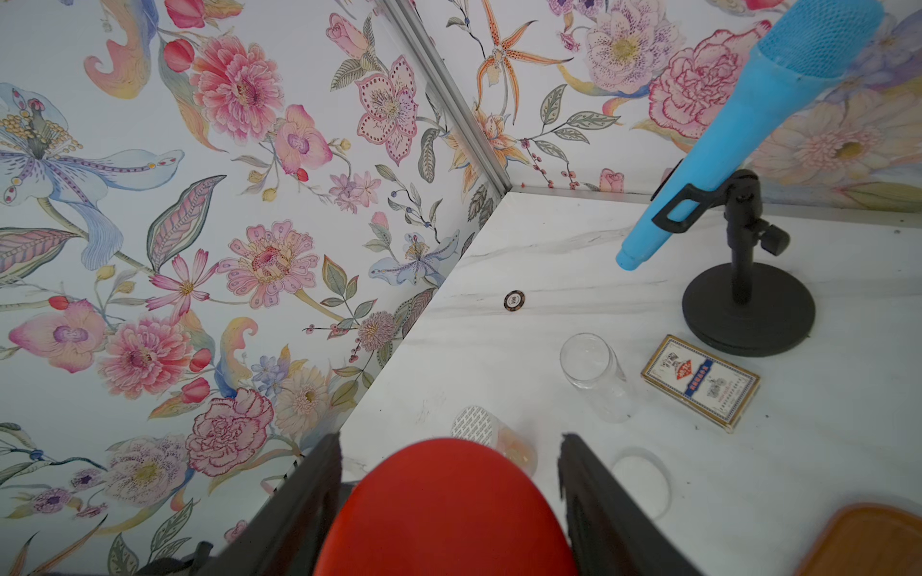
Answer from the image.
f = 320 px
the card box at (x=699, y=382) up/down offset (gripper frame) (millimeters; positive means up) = -163
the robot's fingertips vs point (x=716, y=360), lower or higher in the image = lower
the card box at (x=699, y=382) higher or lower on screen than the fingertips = higher
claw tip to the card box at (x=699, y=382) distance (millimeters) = 372
